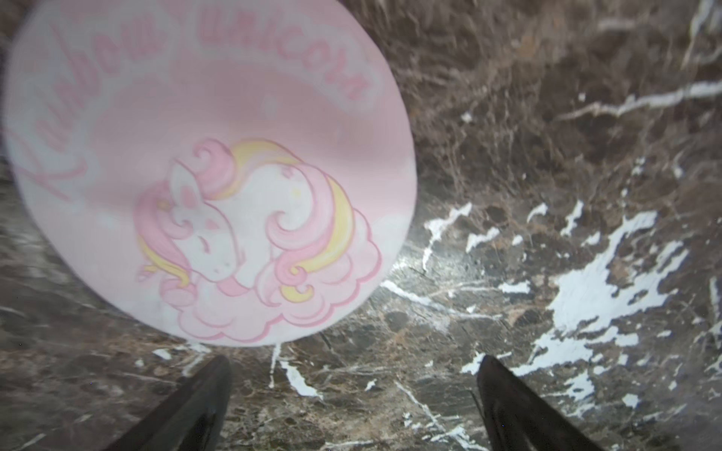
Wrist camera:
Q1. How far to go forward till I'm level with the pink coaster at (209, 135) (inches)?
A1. 2 in

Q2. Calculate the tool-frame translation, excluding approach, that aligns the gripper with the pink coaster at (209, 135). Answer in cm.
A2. left: 6 cm, then up: 7 cm

